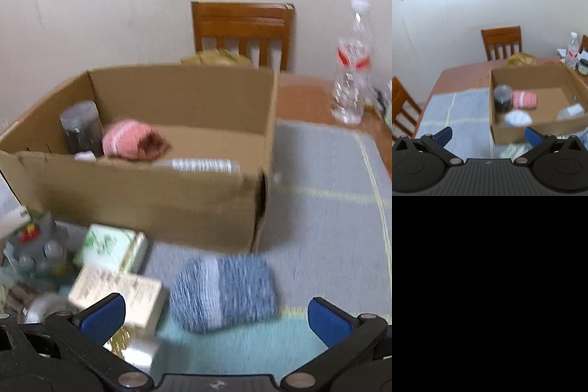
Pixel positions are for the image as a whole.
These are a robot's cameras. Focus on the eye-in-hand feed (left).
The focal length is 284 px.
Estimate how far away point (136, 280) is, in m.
0.22
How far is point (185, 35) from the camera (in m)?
0.92
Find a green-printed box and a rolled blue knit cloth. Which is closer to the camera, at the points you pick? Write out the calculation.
Green-printed box: at (111, 247), depth ≈ 24.4 cm
Rolled blue knit cloth: at (224, 293), depth ≈ 19.6 cm
Depths: 19.6 < 24.4
Closer: rolled blue knit cloth
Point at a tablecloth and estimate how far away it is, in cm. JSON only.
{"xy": [326, 207], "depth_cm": 29.4}
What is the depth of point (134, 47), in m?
0.98
